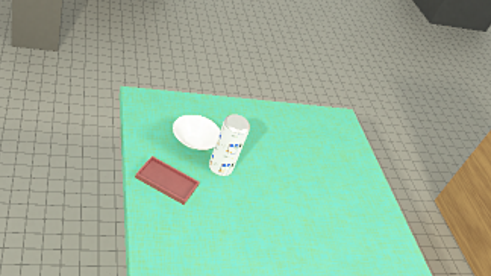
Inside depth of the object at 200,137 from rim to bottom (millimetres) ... 33 mm
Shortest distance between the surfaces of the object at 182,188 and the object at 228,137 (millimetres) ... 51 mm
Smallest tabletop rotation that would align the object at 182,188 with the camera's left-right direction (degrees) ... 23 deg
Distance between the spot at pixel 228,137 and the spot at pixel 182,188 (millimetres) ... 138 mm
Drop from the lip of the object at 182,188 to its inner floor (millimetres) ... 8 mm
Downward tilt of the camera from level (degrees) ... 40 deg
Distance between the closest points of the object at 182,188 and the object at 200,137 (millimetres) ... 56 mm
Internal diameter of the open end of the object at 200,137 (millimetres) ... 102 mm
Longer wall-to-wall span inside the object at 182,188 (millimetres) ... 106 mm
